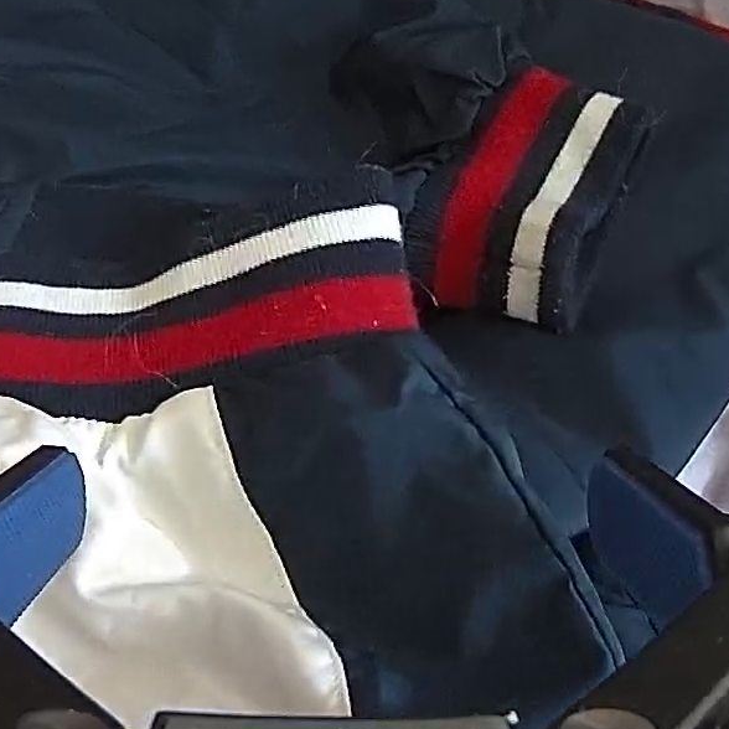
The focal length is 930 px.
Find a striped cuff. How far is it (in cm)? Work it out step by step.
Location: (503, 229)
Edges: (440, 168), (602, 230)
Apparent size = √((602 - 440)² + (230 - 168)²) = 173 px
True size ≈ 4.8 cm
Depth = focal length × true size / apparent size = 930 × 4.8 / 173 = 25.8 cm
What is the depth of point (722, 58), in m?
0.30
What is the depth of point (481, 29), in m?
0.29
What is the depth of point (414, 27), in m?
0.30
